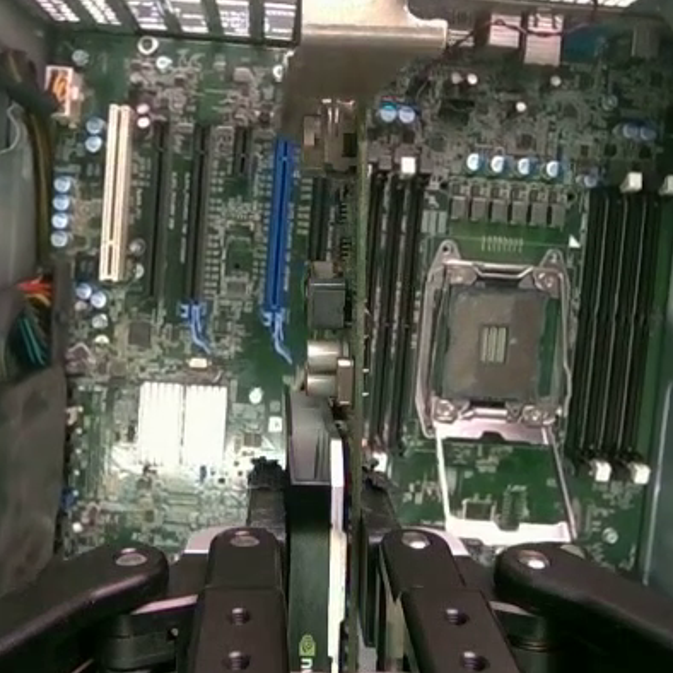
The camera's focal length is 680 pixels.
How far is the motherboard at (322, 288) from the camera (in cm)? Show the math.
True span ≈ 30.5 cm
Endpoints: (75, 281), (664, 298)
Span in pixels = sqrt((664 - 75)^2 + (298 - 281)^2) = 589 px
Distance from the camera = focal length * true span / span in pixels = 680 * 30.5 / 589 = 35.2 cm
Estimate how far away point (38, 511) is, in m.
0.30
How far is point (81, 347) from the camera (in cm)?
34.3
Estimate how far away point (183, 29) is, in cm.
32.6
